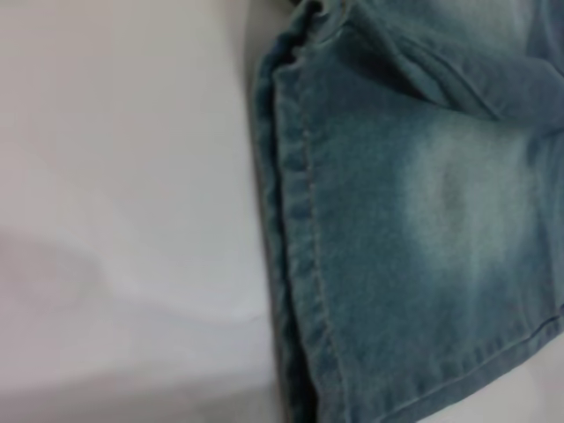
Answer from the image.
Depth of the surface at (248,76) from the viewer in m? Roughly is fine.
It's roughly 0.19 meters from the lens.
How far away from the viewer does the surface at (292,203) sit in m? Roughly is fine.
Roughly 0.20 meters.
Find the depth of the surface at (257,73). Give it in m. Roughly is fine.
Approximately 0.18 meters.
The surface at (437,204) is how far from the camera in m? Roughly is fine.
0.27 meters from the camera.
